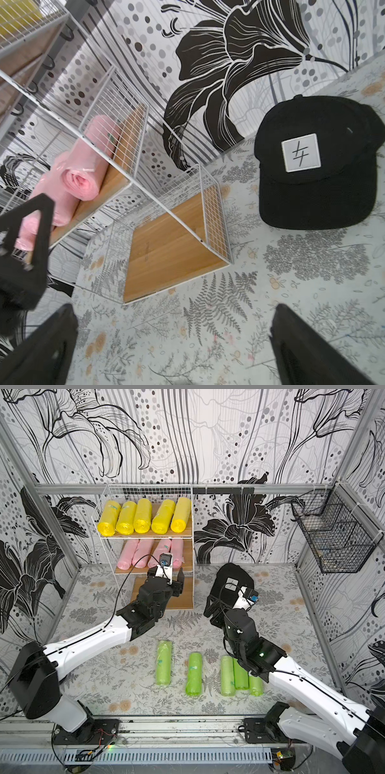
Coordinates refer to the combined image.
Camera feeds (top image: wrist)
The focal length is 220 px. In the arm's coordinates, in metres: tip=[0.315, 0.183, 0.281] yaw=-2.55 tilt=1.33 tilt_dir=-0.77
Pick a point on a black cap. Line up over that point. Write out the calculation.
Black cap: pixel (315, 186)
Where the gripper would land: (332, 384)
Error right in the picture ≈ 0.084 m, after correcting for the viewing angle (in raw pixels, the point is left of the landing spot)
Error up in the picture ≈ 0.218 m
Picture right, in the arm's axes = (cos(yaw), sin(yaw)) = (cos(-2.55), sin(-2.55)) = (-0.830, -0.558)
Picture up, in the arm's axes = (-sin(yaw), cos(yaw)) = (0.558, -0.830)
Move = error right × picture right + error up × picture up = 0.084 × (-0.830, -0.558) + 0.218 × (0.558, -0.830) = (0.052, -0.228) m
New position = tip + move = (0.315, 0.183) + (0.052, -0.228) = (0.367, -0.045) m
Length of the move = √(0.052² + (-0.228)²) = 0.234 m
Lined up before the move (within 0.02 m)? 0.234 ≥ 0.02, so no
